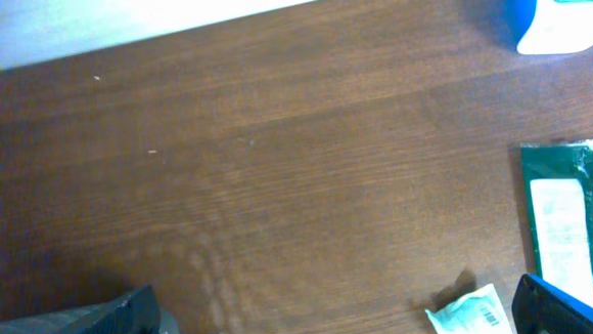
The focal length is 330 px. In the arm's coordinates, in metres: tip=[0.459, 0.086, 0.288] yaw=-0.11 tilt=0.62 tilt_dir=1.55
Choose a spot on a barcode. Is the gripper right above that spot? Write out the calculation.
Barcode: at (487, 312)
Going straight down, the gripper lands at: (342, 254)
Error right in the picture: about 0.151 m
Error up in the picture: about -0.058 m
Picture right, in the arm's axes = (cos(yaw), sin(yaw)) = (cos(-0.11), sin(-0.11)) = (0.994, -0.110)
Picture up, in the arm's axes = (-sin(yaw), cos(yaw)) = (0.110, 0.994)
Move = error right * picture right + error up * picture up = 0.151 * (0.994, -0.110) + (-0.058) * (0.110, 0.994) = (0.144, -0.074) m
New position = tip + move = (0.459, 0.086) + (0.144, -0.074) = (0.603, 0.012) m
Distance to move = sqrt(0.144^2 + (-0.074)^2) = 0.162 m
Lined up (within 0.02 m)? 0.162 >= 0.02, so no
